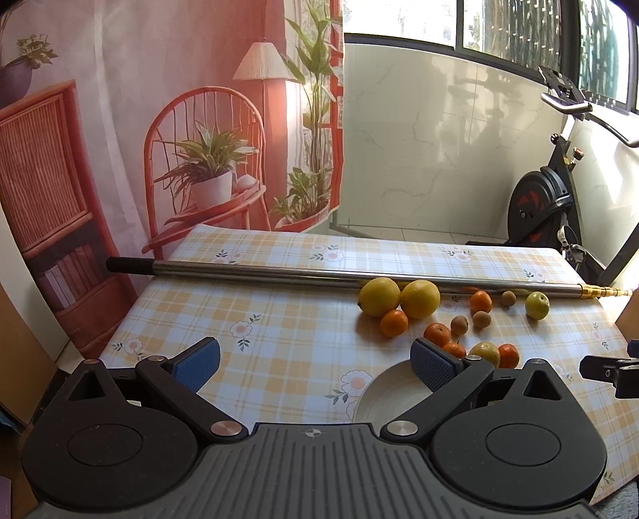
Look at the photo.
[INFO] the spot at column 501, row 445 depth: 4.7 cm.
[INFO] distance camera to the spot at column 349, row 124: 132.2 cm.
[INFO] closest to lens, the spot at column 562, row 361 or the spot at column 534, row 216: The spot at column 562, row 361.
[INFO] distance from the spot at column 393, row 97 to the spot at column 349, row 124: 26.1 cm.
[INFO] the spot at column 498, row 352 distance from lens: 32.1 cm.
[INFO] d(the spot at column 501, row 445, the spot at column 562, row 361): 46.4 cm.
